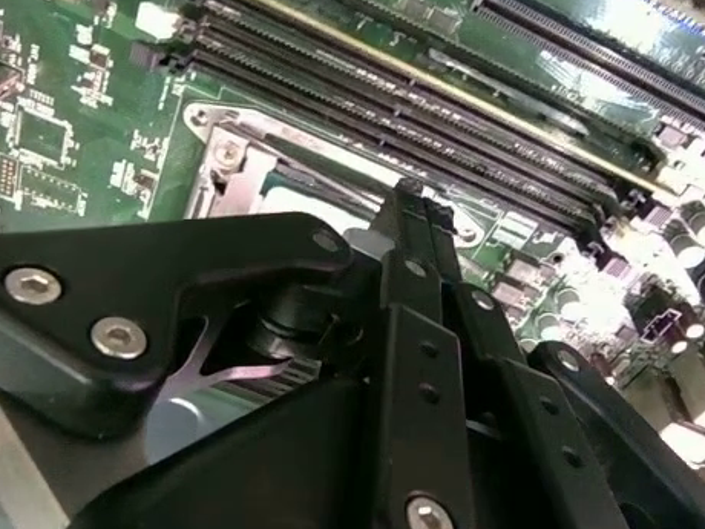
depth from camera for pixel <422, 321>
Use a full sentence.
The camera is separated from pixel <422, 321> by 9.7 centimetres.

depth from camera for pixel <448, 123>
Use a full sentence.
The camera is separated from pixel <448, 123> by 17.9 centimetres.

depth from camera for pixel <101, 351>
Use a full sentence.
The camera is separated from pixel <101, 351> by 7.0 centimetres.

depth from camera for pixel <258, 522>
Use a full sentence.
The camera is separated from pixel <258, 522> by 6.2 centimetres.

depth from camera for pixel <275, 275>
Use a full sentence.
The camera is separated from pixel <275, 275> by 10.1 centimetres.

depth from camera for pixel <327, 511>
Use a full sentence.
The camera is separated from pixel <327, 511> by 6.7 centimetres.

